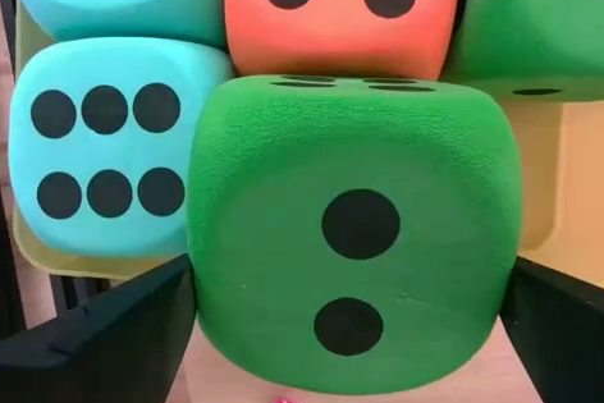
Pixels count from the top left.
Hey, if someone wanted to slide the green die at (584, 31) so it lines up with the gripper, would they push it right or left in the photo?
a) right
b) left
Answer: b
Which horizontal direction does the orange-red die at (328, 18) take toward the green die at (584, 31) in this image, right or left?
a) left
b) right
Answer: b
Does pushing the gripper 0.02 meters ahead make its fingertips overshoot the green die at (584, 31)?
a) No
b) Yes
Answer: a
